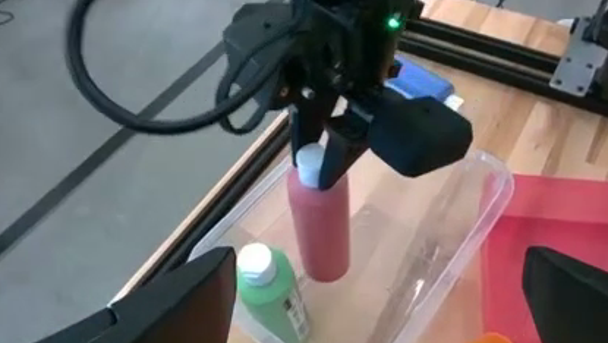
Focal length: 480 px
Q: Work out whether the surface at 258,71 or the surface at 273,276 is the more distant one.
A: The surface at 273,276
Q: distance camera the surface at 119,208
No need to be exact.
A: 1712mm
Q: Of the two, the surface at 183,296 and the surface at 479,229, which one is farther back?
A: The surface at 479,229
